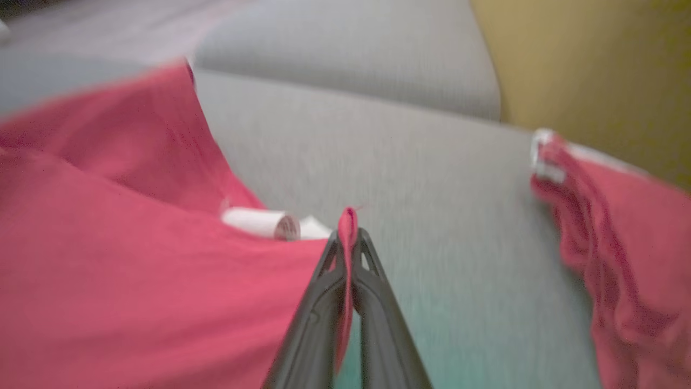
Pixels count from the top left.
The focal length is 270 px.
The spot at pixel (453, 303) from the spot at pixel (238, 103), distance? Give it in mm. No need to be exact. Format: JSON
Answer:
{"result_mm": 240}
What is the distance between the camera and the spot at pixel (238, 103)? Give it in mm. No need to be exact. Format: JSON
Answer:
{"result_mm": 244}
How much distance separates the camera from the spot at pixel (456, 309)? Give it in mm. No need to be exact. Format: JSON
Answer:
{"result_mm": 137}
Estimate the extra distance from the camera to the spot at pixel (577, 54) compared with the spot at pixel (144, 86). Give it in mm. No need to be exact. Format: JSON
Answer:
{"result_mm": 204}
